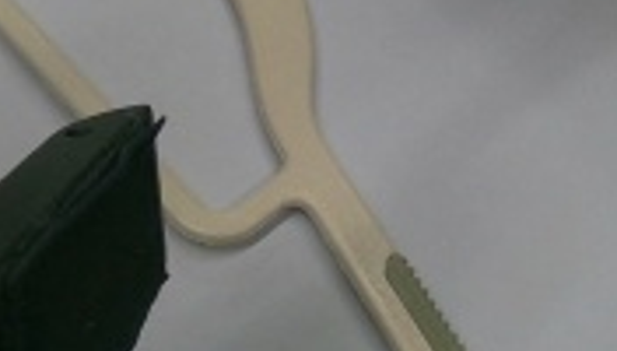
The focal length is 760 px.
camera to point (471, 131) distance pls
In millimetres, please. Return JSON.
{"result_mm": 173}
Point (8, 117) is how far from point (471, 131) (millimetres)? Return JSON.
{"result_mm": 101}
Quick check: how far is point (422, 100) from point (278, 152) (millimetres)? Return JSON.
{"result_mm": 37}
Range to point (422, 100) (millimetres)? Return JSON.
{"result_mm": 177}
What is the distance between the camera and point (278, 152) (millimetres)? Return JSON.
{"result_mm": 166}
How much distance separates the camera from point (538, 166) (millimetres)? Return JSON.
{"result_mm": 170}
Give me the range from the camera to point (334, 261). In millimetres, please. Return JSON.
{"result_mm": 156}
